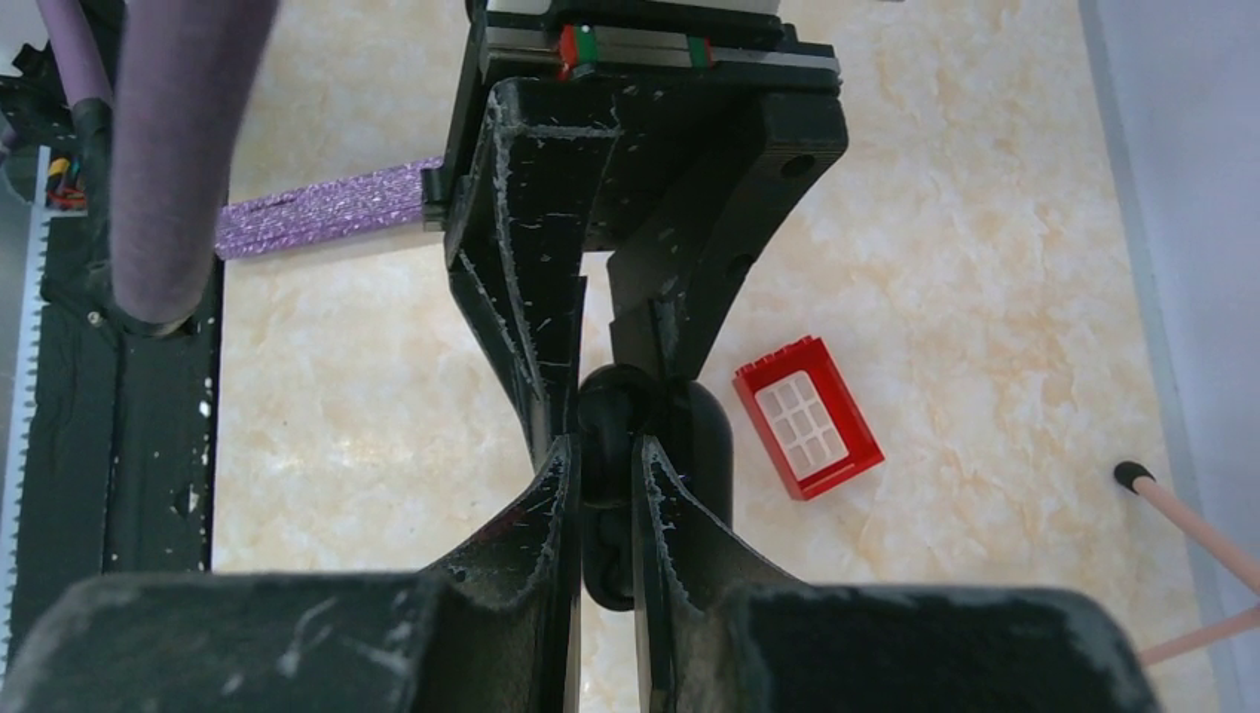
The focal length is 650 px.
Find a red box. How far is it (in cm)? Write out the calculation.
Position in the image: (820, 444)
Edge pixels: (762, 440), (851, 394)
Apparent size = √((851 - 762)² + (440 - 394)²) = 100 px
True size ≈ 7.1 cm
Distance from the camera = focal length · true size / apparent size = 650 · 7.1 / 100 = 46.1 cm
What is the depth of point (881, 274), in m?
0.50
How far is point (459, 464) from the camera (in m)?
0.45
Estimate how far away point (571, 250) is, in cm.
13.9
